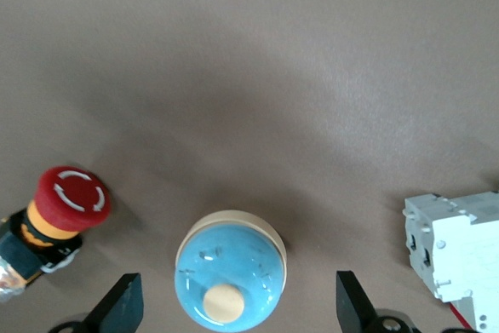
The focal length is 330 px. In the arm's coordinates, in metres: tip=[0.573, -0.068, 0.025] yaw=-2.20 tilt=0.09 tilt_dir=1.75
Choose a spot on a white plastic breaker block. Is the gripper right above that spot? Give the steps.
White plastic breaker block: pixel (480, 249)
Where the gripper would land: (239, 278)
Error right in the image ≈ 0.114 m
Error up in the image ≈ 0.017 m
Image right, in the arm's axes = (cos(yaw), sin(yaw)) = (cos(-2.20), sin(-2.20)) = (-0.589, -0.808)
Image up, in the arm's axes = (-sin(yaw), cos(yaw)) = (0.808, -0.589)
Move = error right × image right + error up × image up = 0.114 × (-0.589, -0.808) + 0.017 × (0.808, -0.589) = (-0.053, -0.102) m
Goal = tip + move = (0.573, -0.068) + (-0.053, -0.102) = (0.520, -0.170) m
Distance to move = √((-0.053)² + (-0.102)²) = 0.115 m
Lined up (within 0.02 m)? 0.115 ≥ 0.02, so no
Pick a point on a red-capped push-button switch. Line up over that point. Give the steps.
Red-capped push-button switch: pixel (51, 219)
Where the gripper would land: (239, 278)
Error right in the image ≈ -0.092 m
Error up in the image ≈ 0.031 m
Image right, in the arm's axes = (cos(yaw), sin(yaw)) = (cos(-2.20), sin(-2.20)) = (-0.589, -0.808)
Image up, in the arm's axes = (-sin(yaw), cos(yaw)) = (0.808, -0.589)
Move = error right × image right + error up × image up = -0.092 × (-0.589, -0.808) + 0.031 × (0.808, -0.589) = (0.079, 0.056) m
Goal = tip + move = (0.573, -0.068) + (0.079, 0.056) = (0.652, -0.012) m
Distance to move = √(0.079² + 0.056²) = 0.097 m
Lined up before moving (within 0.02 m)? 0.097 ≥ 0.02, so no
